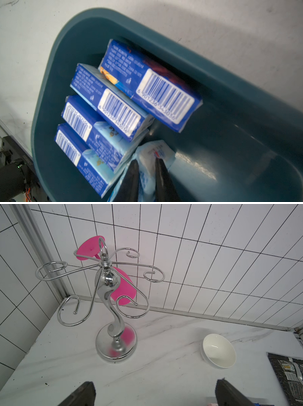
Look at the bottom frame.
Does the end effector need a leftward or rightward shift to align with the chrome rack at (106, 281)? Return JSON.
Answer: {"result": "left"}
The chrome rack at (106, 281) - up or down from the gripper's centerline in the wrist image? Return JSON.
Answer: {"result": "up"}
